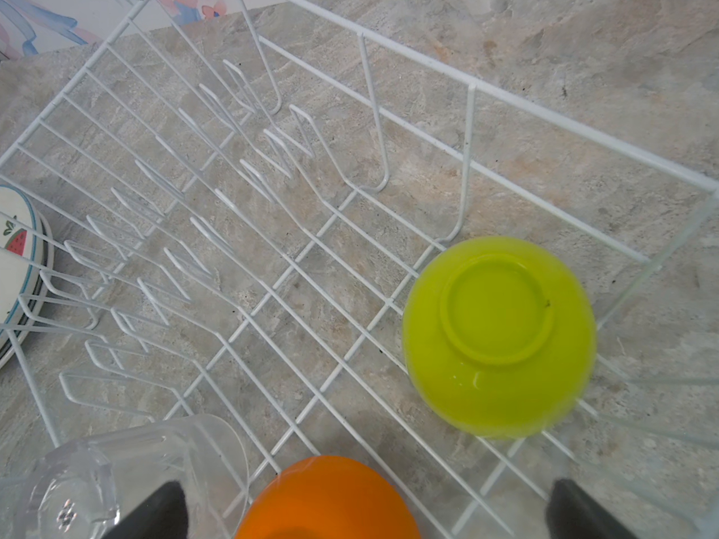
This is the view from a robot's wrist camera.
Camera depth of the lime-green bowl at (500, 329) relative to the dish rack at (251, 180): closer.
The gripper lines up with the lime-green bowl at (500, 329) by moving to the right.
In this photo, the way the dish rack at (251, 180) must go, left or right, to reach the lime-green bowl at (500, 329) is right.
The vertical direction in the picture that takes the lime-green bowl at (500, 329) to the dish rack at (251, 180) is up.
